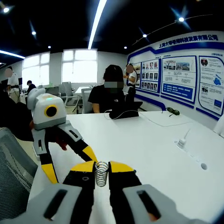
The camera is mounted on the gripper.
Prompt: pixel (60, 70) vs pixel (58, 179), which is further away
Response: pixel (60, 70)

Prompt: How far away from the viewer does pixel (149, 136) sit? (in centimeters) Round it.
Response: 46 cm

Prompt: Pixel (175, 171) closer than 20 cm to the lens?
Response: no

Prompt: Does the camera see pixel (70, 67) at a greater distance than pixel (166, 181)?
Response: yes

